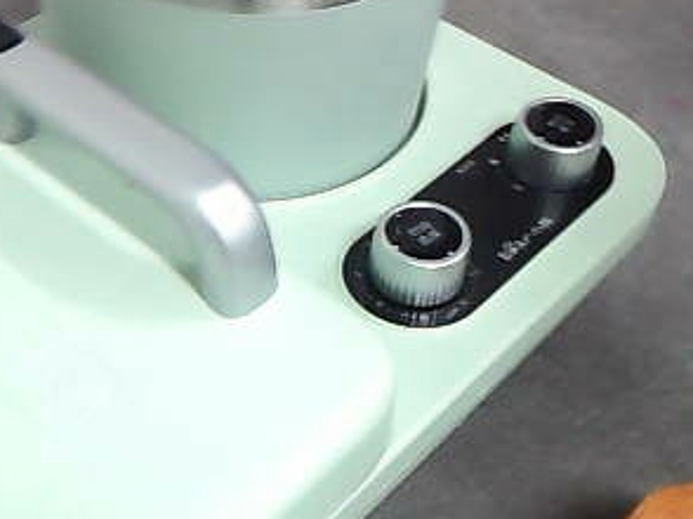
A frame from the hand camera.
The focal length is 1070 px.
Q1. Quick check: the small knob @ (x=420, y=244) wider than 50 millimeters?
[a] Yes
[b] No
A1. [b] No

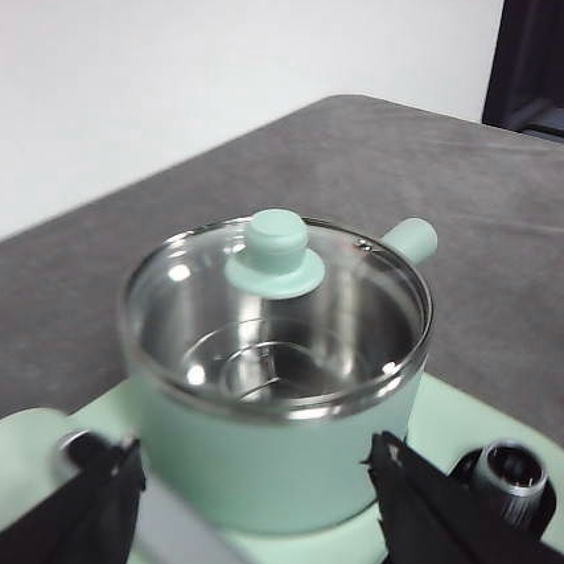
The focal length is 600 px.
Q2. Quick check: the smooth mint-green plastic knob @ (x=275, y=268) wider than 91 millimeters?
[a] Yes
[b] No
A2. [b] No

